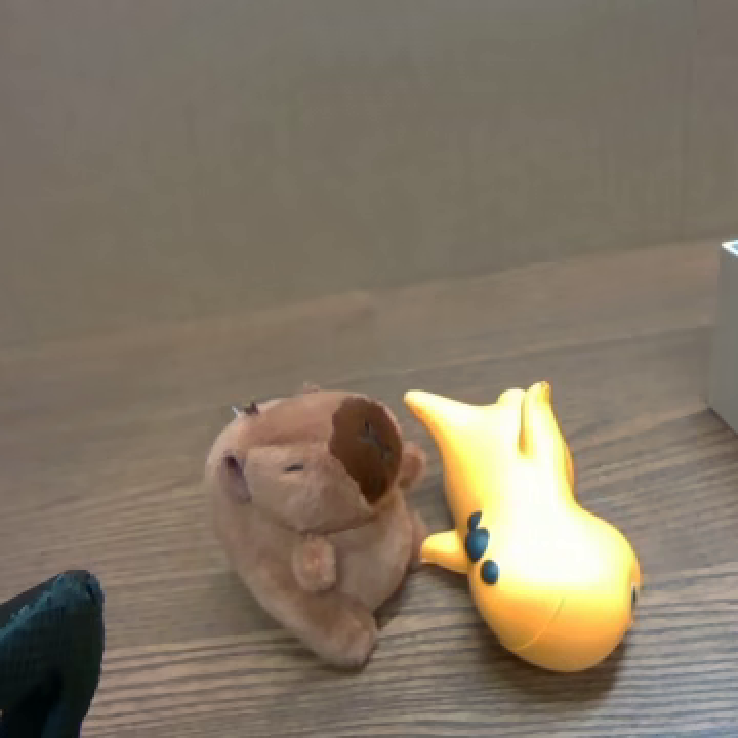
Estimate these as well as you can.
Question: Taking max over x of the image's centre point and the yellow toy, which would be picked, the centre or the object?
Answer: the object

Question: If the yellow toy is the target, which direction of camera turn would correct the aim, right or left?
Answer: right

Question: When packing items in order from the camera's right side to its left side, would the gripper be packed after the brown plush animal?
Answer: no

